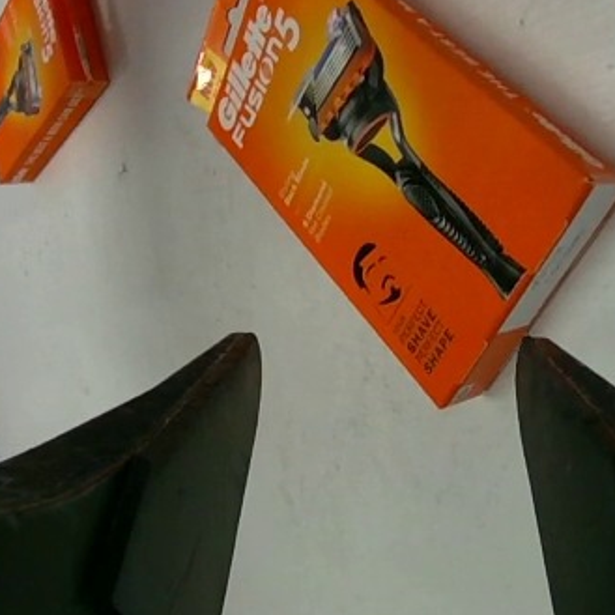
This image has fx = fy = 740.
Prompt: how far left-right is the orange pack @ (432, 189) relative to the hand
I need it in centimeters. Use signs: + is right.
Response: 2

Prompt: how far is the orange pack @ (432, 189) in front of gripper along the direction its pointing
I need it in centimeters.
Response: 9

